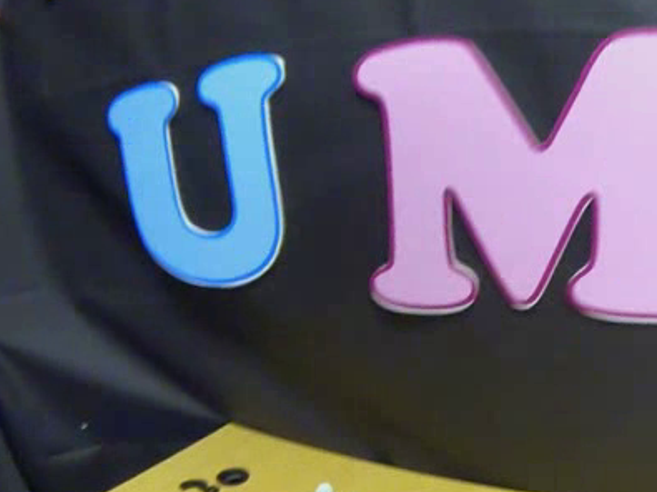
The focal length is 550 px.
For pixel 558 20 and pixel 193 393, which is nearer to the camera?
pixel 558 20

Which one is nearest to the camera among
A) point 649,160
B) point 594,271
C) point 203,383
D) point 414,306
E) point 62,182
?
point 649,160

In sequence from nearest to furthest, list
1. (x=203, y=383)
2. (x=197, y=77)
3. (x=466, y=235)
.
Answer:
(x=466, y=235) < (x=197, y=77) < (x=203, y=383)

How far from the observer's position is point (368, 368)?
647 millimetres

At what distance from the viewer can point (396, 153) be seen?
1.722 ft

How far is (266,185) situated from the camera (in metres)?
0.62

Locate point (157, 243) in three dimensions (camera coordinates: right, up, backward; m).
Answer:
(-0.252, 0.007, -0.752)

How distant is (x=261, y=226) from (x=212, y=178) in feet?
0.34

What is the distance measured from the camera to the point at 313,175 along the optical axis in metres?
0.59

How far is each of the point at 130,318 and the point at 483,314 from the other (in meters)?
0.60

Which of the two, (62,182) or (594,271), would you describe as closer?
(594,271)

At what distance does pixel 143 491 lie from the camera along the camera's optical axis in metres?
0.74

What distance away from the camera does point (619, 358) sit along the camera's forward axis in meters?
0.46

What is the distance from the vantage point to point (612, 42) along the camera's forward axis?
390mm

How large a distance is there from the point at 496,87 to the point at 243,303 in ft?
1.47

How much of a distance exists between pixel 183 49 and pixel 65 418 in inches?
32.19

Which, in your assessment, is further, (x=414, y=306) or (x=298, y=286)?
(x=298, y=286)

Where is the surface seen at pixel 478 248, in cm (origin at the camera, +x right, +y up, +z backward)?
(14.5, -0.2, -50.6)

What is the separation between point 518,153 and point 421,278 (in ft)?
0.58

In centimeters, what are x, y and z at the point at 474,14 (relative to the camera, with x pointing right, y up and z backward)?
(12.1, 25.2, -45.1)

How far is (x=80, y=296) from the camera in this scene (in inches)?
34.11

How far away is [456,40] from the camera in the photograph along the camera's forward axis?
1.525 feet

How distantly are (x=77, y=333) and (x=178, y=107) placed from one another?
0.53 meters
